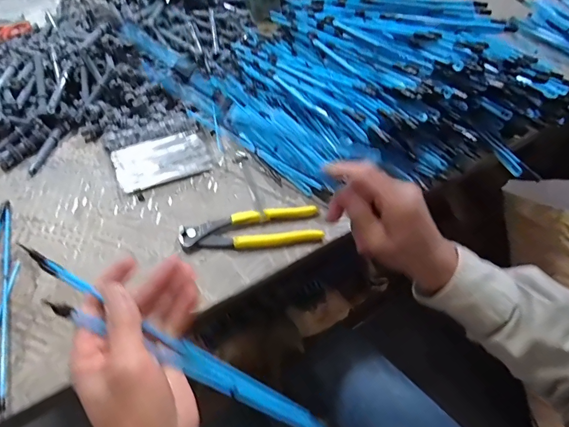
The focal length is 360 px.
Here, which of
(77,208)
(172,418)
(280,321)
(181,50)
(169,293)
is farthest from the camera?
(280,321)

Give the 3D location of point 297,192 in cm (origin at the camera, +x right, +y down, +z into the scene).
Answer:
(1.6, -2.8, 47.8)

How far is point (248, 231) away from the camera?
0.438 metres

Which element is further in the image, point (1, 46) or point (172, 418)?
point (1, 46)

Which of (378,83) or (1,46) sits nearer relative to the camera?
(378,83)

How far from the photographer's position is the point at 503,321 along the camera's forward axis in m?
0.317

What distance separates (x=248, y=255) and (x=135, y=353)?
210 mm

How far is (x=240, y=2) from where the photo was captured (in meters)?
0.737

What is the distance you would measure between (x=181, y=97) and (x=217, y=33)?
0.180m

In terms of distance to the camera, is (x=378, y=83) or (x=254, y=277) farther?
(x=378, y=83)

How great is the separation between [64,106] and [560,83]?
71.1cm

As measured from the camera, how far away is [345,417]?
20.76 inches

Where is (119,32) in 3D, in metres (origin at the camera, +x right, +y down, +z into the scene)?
(-0.265, -0.290, 0.574)

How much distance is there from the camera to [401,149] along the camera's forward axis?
48.6 cm

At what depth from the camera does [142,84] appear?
55.4 cm

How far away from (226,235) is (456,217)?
0.891 metres

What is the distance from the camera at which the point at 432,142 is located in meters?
0.491

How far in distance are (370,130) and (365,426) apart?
0.403 m

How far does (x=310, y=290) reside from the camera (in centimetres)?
93.1

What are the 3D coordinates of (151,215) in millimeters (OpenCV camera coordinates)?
(-166, 3, 449)

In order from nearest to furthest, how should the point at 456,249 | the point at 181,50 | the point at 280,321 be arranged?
1. the point at 456,249
2. the point at 181,50
3. the point at 280,321

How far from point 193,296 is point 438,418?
16.81 inches

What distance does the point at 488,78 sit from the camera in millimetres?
464
